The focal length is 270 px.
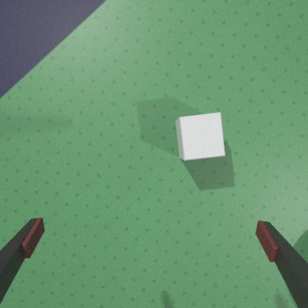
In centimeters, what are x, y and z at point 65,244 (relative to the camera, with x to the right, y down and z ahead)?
(-8.5, 8.7, 26.0)

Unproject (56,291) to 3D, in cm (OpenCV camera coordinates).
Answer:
(-9.4, 13.2, 26.2)

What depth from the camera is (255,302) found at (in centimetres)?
26.1

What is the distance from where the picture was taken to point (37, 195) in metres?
0.258

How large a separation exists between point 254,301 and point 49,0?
1.132 m

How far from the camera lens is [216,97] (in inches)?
9.93

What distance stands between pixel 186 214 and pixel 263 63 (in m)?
0.155

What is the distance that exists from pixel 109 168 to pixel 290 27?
20.9 cm

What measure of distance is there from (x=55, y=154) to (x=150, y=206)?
0.335ft

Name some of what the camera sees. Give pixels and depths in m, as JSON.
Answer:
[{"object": "block", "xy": [200, 136], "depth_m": 0.210}]

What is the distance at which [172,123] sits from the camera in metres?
0.254

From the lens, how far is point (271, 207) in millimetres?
257

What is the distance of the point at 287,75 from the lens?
0.251 m

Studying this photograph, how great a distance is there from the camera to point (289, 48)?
25.0 cm

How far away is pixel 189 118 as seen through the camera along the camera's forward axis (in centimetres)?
21.0
